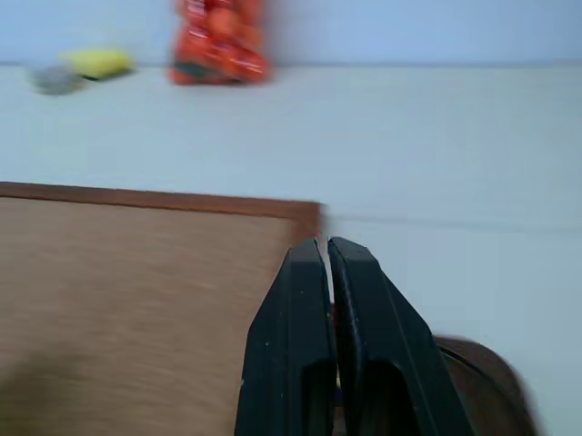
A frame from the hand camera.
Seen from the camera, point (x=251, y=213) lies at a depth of 23 cm.
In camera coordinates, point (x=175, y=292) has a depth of 18 cm.
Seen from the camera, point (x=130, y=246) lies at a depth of 21 cm.
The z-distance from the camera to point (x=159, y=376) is 15 cm.
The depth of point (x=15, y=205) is 26 cm.
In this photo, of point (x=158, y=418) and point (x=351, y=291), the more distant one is point (x=158, y=418).
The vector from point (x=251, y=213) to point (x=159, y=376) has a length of 12 cm.
